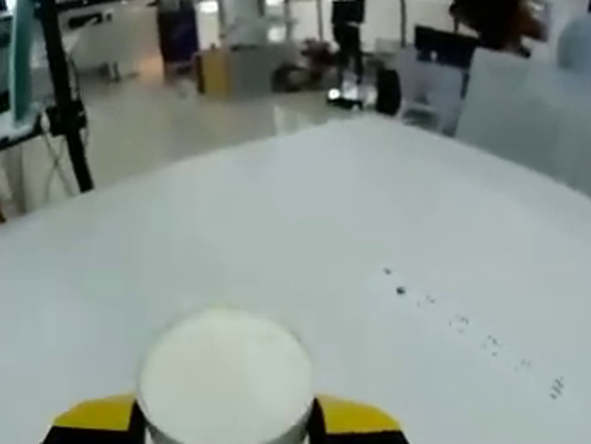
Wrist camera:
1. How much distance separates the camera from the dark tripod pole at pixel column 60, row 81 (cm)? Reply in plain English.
In this image, the depth of the dark tripod pole at pixel column 60, row 81 is roughly 57.9 cm.
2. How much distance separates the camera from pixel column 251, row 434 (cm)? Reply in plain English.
In this image, the depth of pixel column 251, row 434 is roughly 7.9 cm.
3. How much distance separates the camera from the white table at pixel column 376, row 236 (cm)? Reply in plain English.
In this image, the depth of the white table at pixel column 376, row 236 is roughly 46.5 cm.
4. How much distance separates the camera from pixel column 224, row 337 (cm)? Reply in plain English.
In this image, the depth of pixel column 224, row 337 is roughly 10.1 cm.
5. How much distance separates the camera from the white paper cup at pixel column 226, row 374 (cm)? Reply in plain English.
In this image, the depth of the white paper cup at pixel column 226, row 374 is roughly 9.1 cm.
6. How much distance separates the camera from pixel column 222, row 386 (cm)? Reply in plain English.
In this image, the depth of pixel column 222, row 386 is roughly 8.8 cm.
